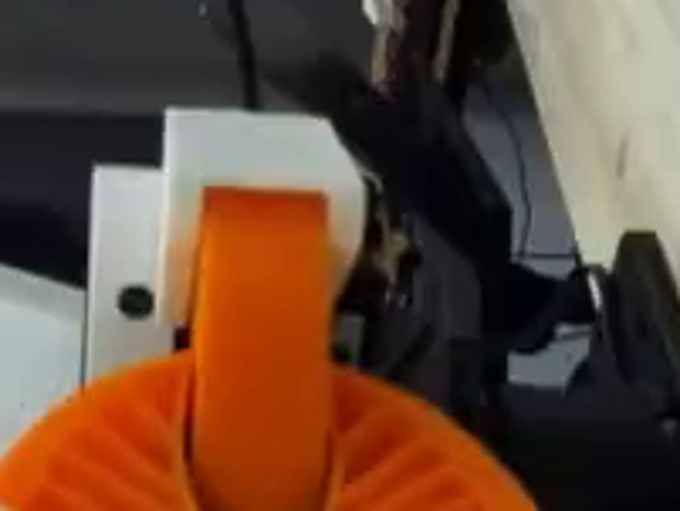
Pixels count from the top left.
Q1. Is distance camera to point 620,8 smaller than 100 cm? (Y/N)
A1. Y

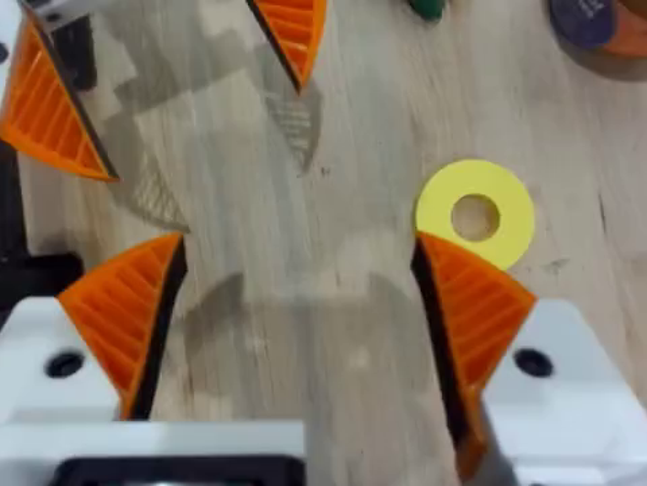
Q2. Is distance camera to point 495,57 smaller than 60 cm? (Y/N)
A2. Y

